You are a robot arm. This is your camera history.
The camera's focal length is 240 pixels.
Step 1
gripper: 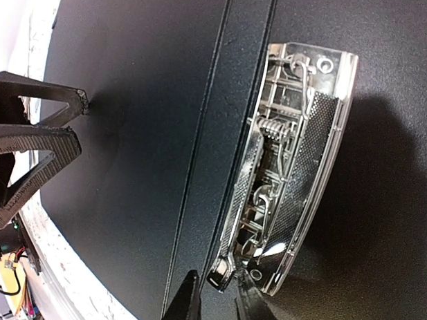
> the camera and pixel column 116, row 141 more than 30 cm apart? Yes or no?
No
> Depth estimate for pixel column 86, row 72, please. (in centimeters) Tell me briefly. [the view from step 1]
Estimated at 15.4 cm.
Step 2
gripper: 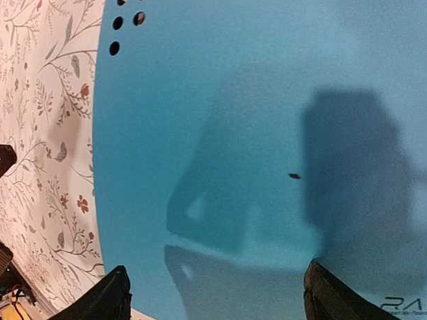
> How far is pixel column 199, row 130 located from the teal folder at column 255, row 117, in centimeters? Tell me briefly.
Looks like 2.5 cm.
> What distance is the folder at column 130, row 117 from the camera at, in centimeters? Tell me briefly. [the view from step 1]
The camera is 12.7 cm from the folder at column 130, row 117.
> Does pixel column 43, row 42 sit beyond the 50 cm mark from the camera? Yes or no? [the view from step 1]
No
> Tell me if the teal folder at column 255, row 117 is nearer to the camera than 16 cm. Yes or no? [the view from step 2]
Yes
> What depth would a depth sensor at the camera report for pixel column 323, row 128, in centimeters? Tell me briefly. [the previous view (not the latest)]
About 7.2 cm.
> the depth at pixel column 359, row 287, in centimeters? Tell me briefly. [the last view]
It's about 8.5 cm away.
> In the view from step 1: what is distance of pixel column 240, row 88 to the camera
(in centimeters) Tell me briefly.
Looks like 9.1 cm.
